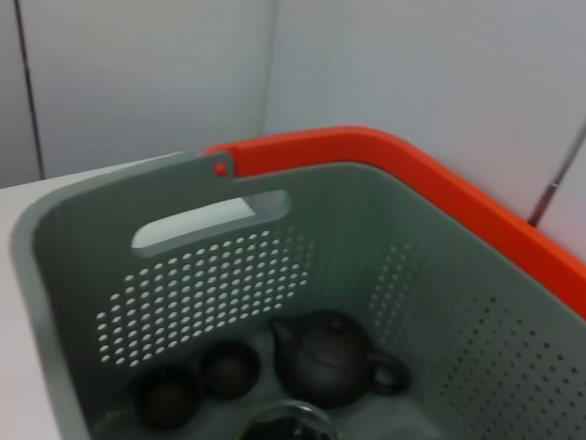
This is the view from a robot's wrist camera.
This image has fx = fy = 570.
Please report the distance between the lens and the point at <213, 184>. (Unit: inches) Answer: 14.1 inches.
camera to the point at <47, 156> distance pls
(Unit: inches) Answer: 27.5 inches.
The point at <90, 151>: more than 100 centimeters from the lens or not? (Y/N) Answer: N.
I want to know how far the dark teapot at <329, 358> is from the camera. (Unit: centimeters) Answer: 43.0 centimeters.
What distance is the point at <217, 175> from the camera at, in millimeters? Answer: 355 millimeters.
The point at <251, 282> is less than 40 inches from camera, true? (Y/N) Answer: Y.
